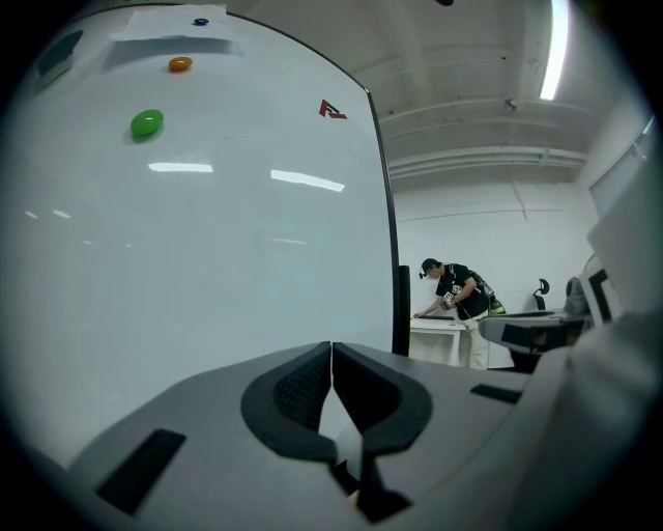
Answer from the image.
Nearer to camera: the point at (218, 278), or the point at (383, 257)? the point at (218, 278)
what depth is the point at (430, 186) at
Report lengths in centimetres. 215.7cm
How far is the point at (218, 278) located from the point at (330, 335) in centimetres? 12.1cm
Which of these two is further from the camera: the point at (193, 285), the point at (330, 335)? the point at (330, 335)
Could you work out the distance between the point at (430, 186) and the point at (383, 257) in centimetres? 277.9cm
